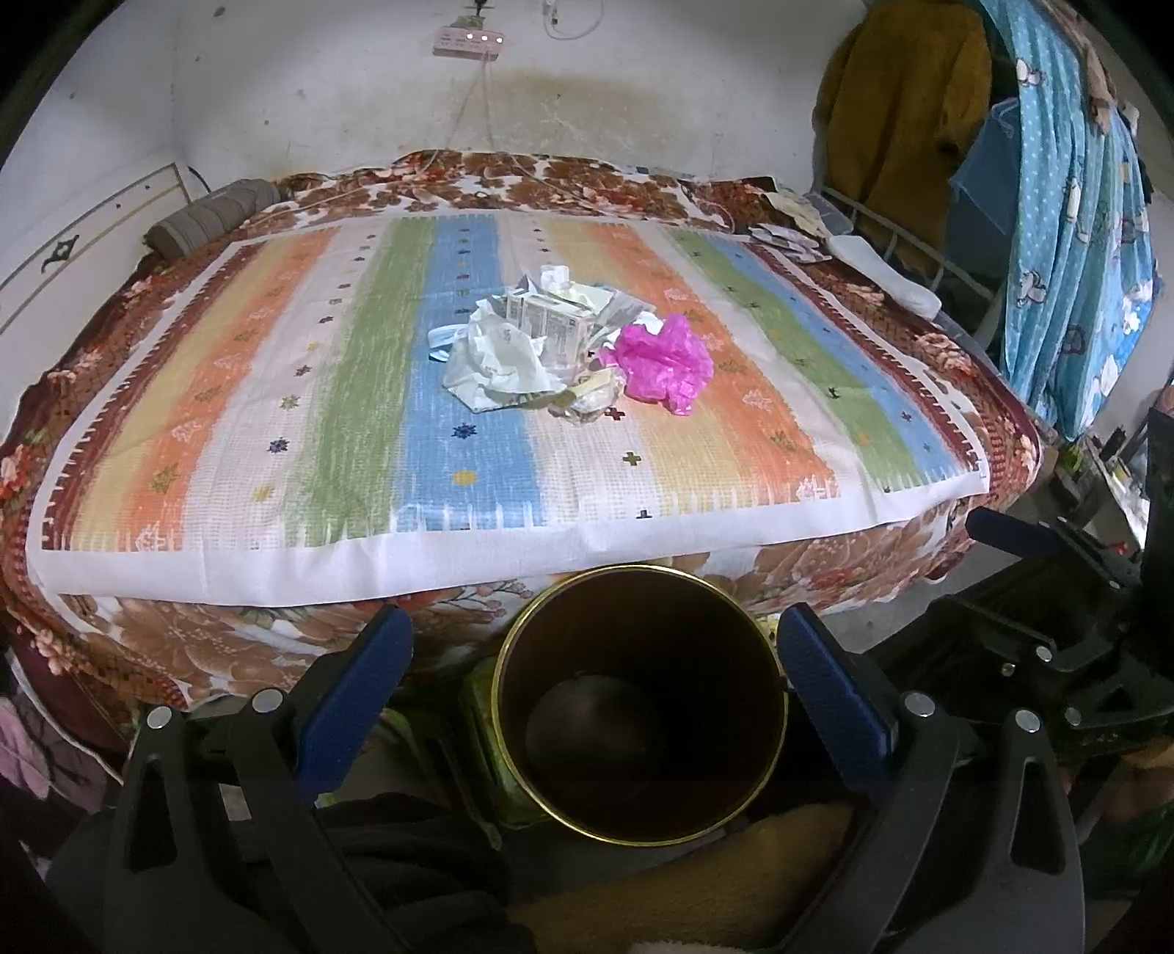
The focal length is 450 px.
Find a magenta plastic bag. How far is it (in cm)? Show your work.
Pixel: (670, 365)
Edge pixels: (631, 325), (692, 401)
Size in pixels = √((692 − 631)² + (401 − 325)²) = 97 px
Actual size ≈ 10.0 cm
Distance = focal length × actual size ÷ size in pixels = 450 × 10.0 ÷ 97 = 46.4 cm
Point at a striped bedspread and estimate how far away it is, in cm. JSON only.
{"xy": [279, 448], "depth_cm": 34.9}
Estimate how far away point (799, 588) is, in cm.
51.6
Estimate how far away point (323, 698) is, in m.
0.067
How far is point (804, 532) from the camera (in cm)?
43.4
